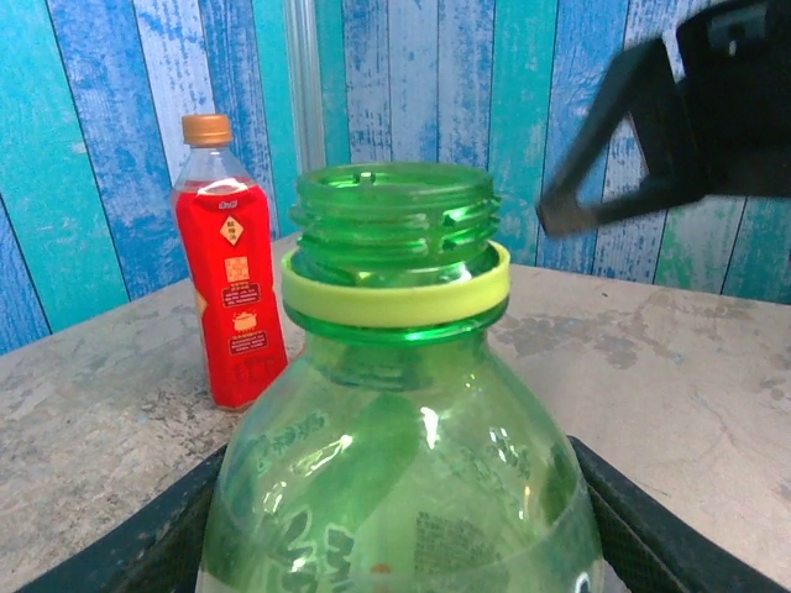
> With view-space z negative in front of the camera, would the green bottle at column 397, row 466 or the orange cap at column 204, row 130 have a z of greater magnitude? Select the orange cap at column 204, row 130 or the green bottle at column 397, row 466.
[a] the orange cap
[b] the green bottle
a
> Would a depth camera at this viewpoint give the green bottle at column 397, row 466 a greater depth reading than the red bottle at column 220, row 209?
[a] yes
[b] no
b
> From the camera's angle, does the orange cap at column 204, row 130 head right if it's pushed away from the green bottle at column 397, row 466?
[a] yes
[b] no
b
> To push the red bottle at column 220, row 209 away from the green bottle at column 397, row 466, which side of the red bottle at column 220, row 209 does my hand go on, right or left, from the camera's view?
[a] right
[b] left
a
